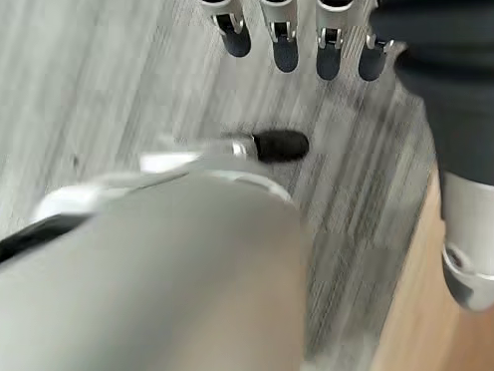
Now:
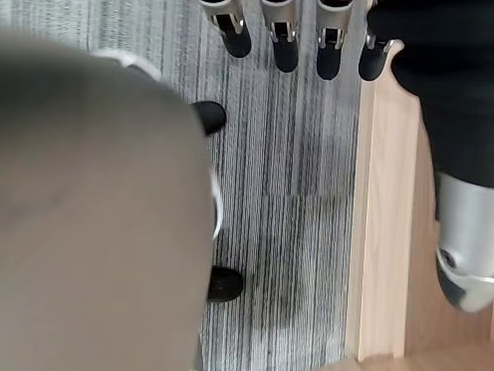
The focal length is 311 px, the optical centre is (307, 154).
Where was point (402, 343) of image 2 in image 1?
out of view
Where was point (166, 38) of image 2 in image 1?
hidden
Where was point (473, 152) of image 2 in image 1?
on the gripper
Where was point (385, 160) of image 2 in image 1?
hidden
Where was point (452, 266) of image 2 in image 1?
on the gripper
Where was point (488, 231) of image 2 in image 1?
on the gripper
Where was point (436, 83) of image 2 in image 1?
on the gripper
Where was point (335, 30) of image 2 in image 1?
on the gripper
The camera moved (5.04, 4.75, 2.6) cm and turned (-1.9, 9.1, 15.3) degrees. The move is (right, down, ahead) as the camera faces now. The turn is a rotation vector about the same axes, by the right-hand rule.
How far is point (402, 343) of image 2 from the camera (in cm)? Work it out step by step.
In image 1: out of view, so can't triangulate
Depth ≈ 64.0 cm
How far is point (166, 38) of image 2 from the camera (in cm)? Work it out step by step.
In image 1: hidden, so can't triangulate
Depth ≈ 54.8 cm
